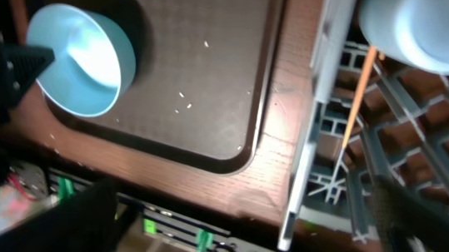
Q1. How far forward, along the gripper's axis, is the light-blue cup from the tips of the jaws in millimeters? Format: JSON
A1. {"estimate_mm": 241}

Q2. What lateral offset separates the light-blue cup from the gripper's fingertips in millimeters? Format: JSON Use signs: + is right.
A2. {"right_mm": -190}

